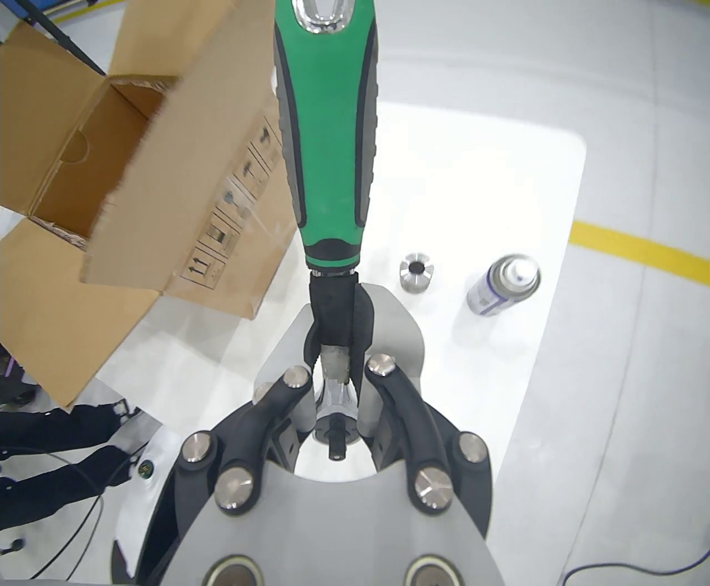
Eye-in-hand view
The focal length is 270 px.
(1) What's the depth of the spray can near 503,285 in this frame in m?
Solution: 0.239
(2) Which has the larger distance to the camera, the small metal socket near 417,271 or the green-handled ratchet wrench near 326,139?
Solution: small metal socket
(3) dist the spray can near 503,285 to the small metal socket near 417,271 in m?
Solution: 0.091
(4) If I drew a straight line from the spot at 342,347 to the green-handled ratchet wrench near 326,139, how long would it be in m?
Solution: 0.076
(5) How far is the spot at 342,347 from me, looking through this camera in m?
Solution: 0.112
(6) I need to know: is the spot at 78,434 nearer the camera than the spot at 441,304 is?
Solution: no
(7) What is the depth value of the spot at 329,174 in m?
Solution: 0.074
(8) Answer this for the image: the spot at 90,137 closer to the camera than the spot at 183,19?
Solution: no
